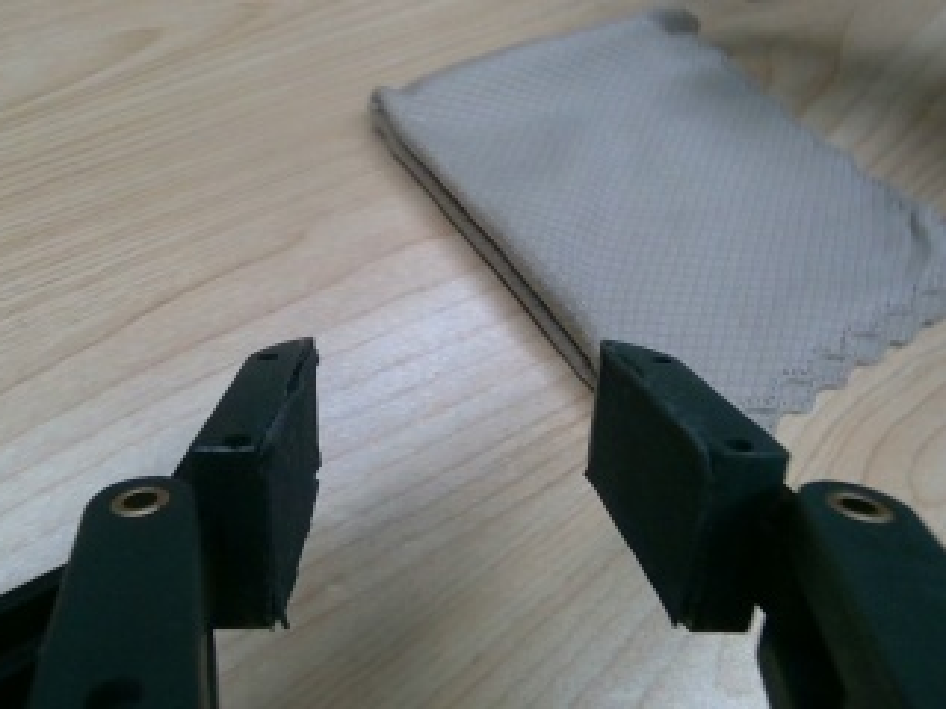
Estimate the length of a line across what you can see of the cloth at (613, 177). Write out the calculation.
Physical size: about 13.3 cm
Endpoints: (472, 63), (849, 367)
Apparent size = sqrt((849 - 472)^2 + (367 - 63)^2) = 484 px
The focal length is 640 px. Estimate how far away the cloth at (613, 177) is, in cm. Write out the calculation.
Depth = focal length * physical size / apparent size = 640 * 13.3 / 484 = 17.6 cm
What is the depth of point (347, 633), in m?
0.114
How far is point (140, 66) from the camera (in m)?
0.188
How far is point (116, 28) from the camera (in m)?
0.196
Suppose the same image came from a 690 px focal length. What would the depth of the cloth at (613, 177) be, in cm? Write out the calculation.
Depth = focal length * physical size / apparent size = 690 * 13.3 / 484 = 19.0 cm
